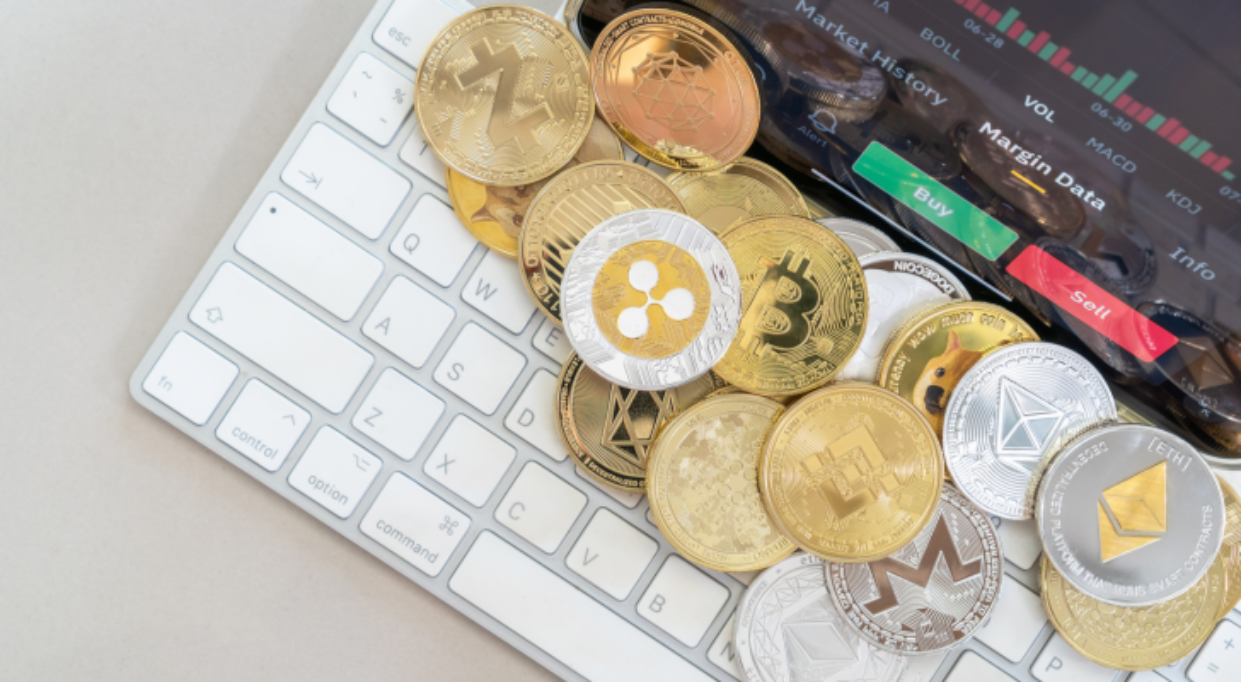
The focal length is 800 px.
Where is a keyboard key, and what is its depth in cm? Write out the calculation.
Pixel: (282, 338)
Opposite edges: (207, 288), (358, 386)
Apparent span = √((358 − 207)² + (386 − 288)²) = 180 px
Actual span ≈ 3.9 cm
Depth = focal length × actual span ÷ apparent span = 800 × 3.9 ÷ 180 = 17.3 cm
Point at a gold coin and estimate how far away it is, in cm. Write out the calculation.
Pixel: (851, 473)
Opposite edges: (759, 479), (943, 466)
Apparent span = √((943 − 759)² + (479 − 466)²) = 184 px
Actual span ≈ 3.9 cm
Depth = focal length × actual span ÷ apparent span = 800 × 3.9 ÷ 184 = 17.0 cm
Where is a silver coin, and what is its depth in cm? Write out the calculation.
Pixel: (1131, 515)
Opposite edges: (1040, 481), (1217, 549)
Apparent span = √((1217 − 1040)² + (549 − 481)²) = 190 px
Actual span ≈ 4.1 cm
Depth = focal length × actual span ÷ apparent span = 800 × 4.1 ÷ 190 = 17.3 cm
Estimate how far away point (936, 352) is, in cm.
17.4
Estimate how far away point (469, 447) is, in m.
0.173
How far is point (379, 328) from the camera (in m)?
0.173
